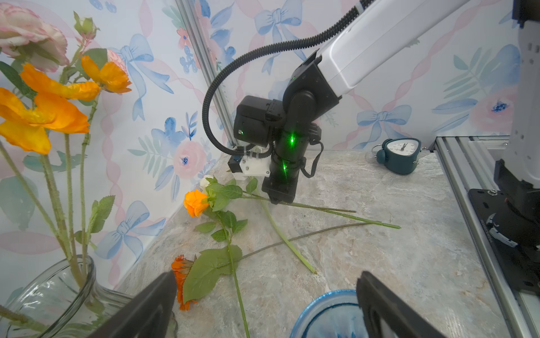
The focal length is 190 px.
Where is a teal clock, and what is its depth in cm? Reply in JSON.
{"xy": [398, 154], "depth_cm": 48.2}
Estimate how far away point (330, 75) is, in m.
0.23
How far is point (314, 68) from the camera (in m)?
0.23
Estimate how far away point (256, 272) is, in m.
0.40
